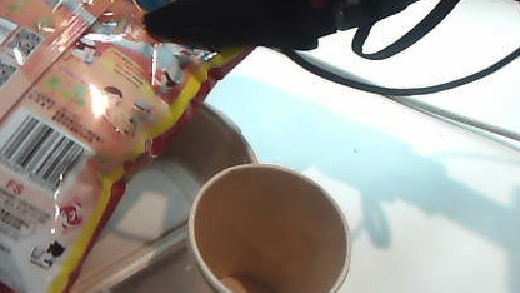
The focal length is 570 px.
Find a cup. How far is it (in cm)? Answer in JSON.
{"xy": [269, 233], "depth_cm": 30.5}
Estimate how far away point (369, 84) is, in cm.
50.6
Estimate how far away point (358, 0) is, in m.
0.282
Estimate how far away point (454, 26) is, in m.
0.625
